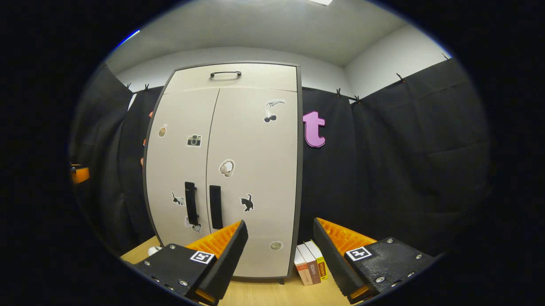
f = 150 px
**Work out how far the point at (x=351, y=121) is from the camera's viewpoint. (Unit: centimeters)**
106.4

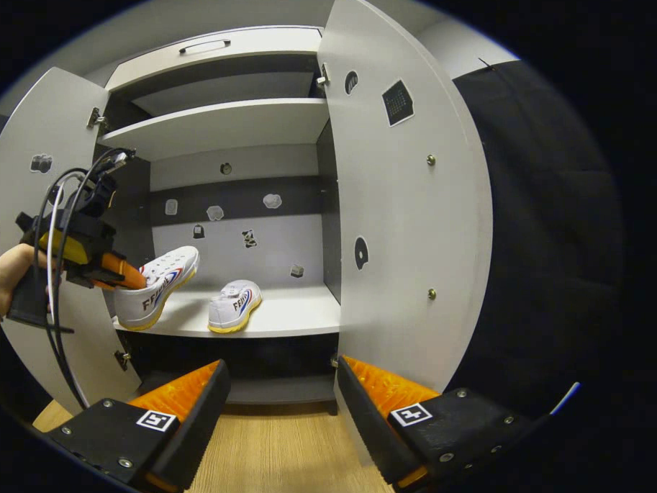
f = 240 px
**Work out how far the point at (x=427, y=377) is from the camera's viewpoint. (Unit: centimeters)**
12.3

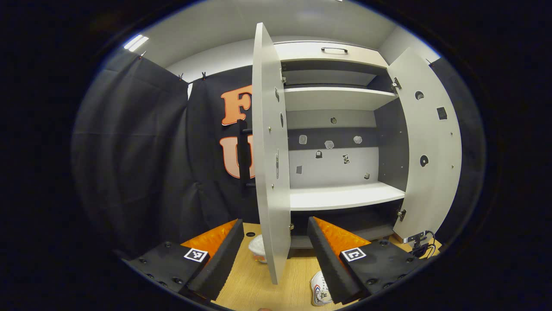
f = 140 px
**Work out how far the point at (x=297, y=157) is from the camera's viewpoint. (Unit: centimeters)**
69.2

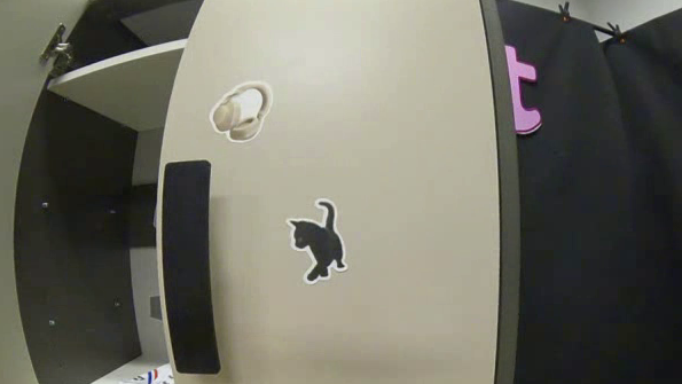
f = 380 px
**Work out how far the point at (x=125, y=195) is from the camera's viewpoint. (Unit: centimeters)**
66.0

